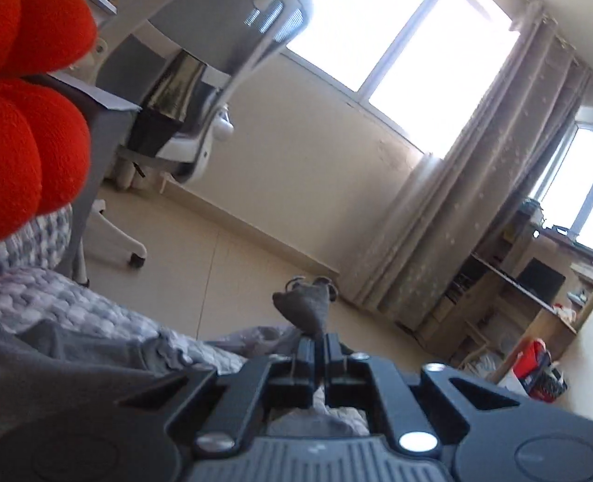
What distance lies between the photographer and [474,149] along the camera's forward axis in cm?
194.0

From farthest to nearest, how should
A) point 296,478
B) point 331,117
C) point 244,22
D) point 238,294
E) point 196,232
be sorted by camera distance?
point 331,117 → point 196,232 → point 238,294 → point 244,22 → point 296,478

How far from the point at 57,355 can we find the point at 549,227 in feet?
8.763

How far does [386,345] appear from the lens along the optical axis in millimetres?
1845

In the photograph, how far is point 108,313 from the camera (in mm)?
293

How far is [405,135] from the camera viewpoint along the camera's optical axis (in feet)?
6.853

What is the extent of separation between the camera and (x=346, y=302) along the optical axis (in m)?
2.127

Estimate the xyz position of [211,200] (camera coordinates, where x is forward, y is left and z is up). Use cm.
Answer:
(204.2, 51.4, 24.7)

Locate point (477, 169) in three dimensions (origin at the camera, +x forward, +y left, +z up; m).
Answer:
(1.940, -1.128, 0.460)

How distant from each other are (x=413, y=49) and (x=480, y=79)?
0.525m

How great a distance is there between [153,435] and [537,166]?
9.146 ft

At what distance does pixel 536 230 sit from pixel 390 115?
4.513ft

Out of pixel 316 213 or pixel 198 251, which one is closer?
pixel 198 251

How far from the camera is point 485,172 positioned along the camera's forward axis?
1.920m

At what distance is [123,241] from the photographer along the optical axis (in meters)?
1.079

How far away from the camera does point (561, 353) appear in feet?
4.753

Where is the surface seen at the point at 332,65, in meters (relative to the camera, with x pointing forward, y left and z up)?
(1.913, -0.203, 1.068)

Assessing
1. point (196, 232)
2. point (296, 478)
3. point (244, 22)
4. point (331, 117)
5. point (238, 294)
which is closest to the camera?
point (296, 478)

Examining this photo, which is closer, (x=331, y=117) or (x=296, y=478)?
(x=296, y=478)

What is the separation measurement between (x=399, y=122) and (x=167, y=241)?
1561 mm

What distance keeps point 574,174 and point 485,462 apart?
2965mm

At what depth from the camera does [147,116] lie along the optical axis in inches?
28.10

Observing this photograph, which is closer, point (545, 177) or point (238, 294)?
point (238, 294)
